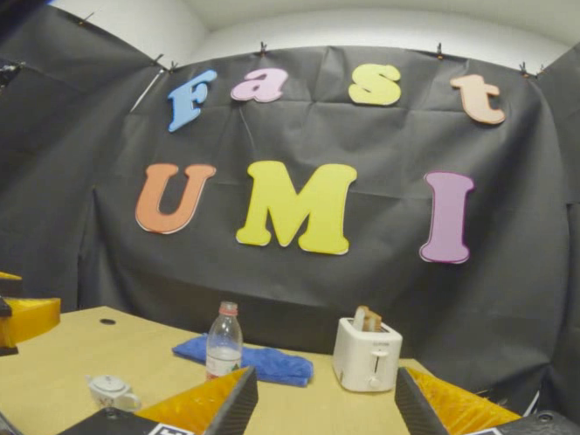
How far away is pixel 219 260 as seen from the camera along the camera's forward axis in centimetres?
89.2

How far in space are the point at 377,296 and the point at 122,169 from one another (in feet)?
4.14

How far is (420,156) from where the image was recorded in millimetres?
807

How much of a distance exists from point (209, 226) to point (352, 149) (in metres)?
0.56

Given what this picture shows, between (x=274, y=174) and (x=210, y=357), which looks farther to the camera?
(x=274, y=174)

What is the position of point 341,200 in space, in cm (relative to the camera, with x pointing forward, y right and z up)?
(83.8, 15.6, 6.0)

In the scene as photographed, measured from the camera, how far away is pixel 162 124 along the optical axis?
120.6 centimetres

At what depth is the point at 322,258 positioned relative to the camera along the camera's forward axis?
80.8cm

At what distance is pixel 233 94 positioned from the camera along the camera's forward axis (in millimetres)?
1122

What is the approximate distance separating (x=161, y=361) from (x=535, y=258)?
1077 millimetres

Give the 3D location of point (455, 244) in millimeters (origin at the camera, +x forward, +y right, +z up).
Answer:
(678, 458, -75)

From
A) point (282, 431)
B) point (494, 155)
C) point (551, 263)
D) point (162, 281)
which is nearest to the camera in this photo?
point (282, 431)

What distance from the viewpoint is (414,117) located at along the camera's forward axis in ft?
2.83

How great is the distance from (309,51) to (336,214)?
0.92 meters

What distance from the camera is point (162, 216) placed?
39.94 inches

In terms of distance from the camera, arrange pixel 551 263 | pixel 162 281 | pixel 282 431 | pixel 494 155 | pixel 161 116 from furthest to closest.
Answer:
pixel 161 116
pixel 162 281
pixel 494 155
pixel 551 263
pixel 282 431

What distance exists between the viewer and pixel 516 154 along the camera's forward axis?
0.68 m

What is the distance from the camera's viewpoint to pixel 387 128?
2.883 feet

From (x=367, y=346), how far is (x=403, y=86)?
101.3 cm

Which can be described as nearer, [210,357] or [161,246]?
[210,357]

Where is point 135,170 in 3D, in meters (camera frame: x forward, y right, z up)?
(1.140, -0.718, 0.261)

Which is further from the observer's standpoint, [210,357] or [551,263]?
[551,263]

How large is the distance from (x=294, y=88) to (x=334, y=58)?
0.26 m
